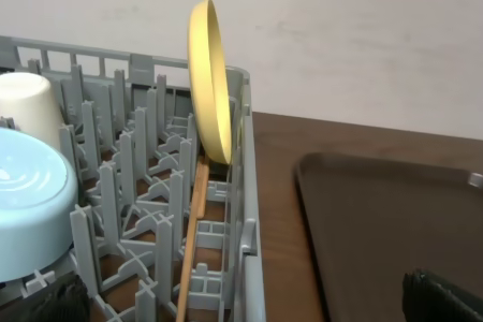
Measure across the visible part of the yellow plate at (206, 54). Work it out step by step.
True size ≈ 15.8 cm
Opposite edges: (201, 3), (215, 161)
Apparent size = √((215 - 201)² + (161 - 3)²) = 159 px
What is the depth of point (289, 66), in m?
0.580
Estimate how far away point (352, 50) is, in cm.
56.7
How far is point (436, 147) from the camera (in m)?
0.593
